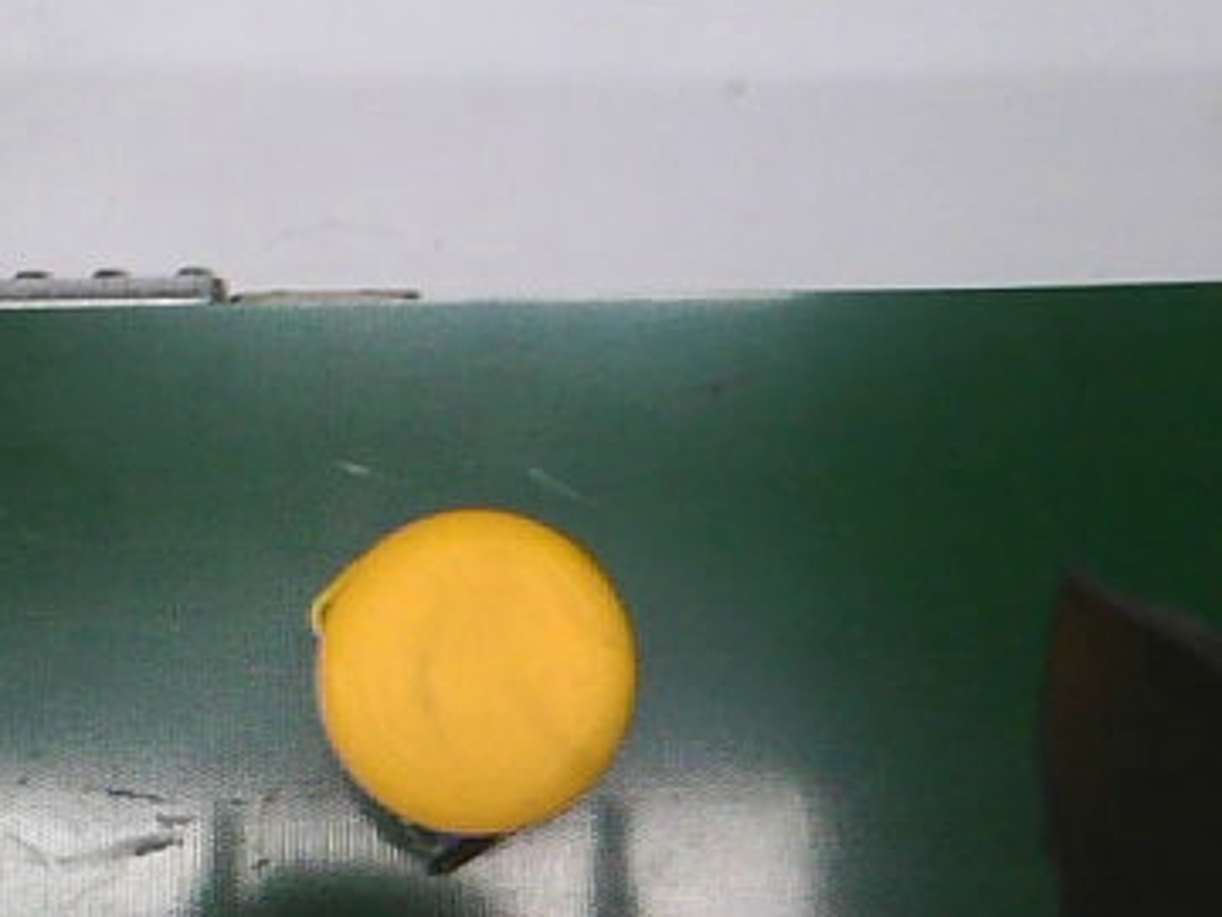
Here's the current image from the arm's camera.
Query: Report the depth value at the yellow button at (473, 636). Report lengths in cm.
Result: Roughly 19.6 cm from the viewpoint.
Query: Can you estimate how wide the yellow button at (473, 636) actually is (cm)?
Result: Close to 3.8 cm.
